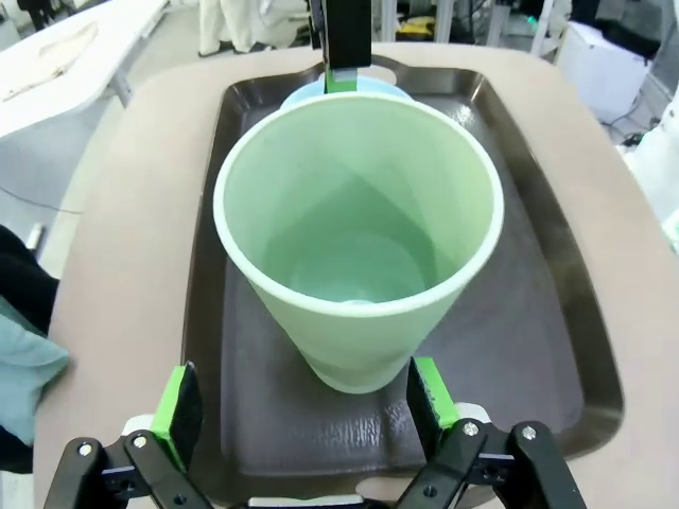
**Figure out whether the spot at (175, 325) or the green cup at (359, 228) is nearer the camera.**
the green cup at (359, 228)

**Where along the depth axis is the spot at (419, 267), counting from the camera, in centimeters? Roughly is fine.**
19 cm

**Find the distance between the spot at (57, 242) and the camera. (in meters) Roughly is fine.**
1.44 m

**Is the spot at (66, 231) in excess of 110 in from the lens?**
no

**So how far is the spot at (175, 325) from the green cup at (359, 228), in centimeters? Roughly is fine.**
17 cm

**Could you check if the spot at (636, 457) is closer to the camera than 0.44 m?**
yes

